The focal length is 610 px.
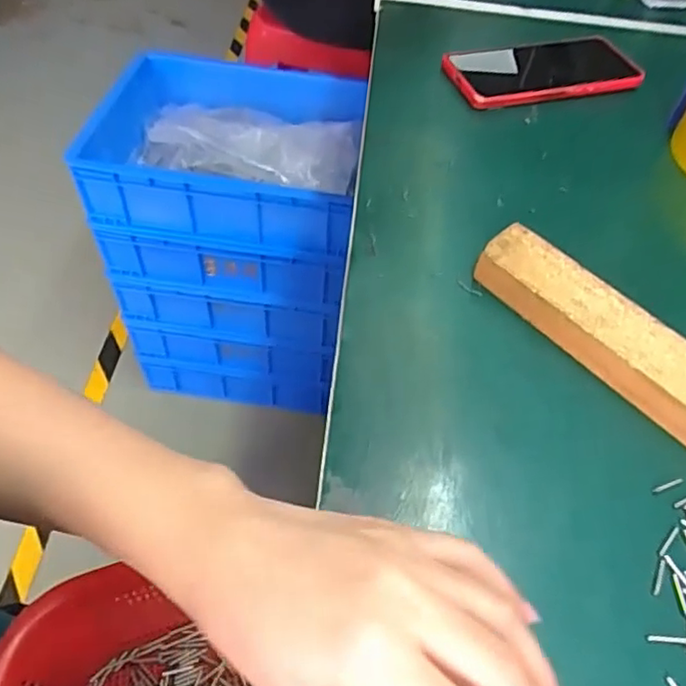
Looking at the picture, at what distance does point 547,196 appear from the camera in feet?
1.446

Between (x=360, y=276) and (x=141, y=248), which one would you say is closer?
(x=360, y=276)

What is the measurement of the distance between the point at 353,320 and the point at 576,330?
0.126 m

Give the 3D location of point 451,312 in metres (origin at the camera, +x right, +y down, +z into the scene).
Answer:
(0.065, -0.018, 0.367)

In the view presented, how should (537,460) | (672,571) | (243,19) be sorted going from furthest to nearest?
1. (243,19)
2. (537,460)
3. (672,571)

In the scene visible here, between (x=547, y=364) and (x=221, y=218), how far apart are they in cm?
57.0

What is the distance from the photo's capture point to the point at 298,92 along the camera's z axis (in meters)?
0.900

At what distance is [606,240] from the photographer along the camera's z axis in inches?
18.12

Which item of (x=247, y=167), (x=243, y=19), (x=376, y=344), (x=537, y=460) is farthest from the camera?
(x=243, y=19)

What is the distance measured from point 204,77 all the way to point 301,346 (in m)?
0.433

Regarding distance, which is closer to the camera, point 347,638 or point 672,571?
point 347,638

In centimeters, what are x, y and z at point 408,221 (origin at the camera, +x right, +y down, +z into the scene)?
(4.3, -8.1, 40.5)

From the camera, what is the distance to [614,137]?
486 mm

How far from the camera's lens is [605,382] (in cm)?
33.5

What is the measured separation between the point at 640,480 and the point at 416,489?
0.115m

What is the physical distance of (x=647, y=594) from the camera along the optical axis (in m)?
0.272

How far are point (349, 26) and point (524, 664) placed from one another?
4.281ft

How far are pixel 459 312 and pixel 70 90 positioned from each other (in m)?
2.048

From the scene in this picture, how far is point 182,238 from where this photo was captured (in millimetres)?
849

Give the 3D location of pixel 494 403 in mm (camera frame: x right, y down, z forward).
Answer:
(82, 32, 328)

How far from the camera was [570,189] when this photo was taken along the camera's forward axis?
1.462 feet

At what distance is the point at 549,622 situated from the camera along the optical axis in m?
0.263

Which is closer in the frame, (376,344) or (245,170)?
(376,344)
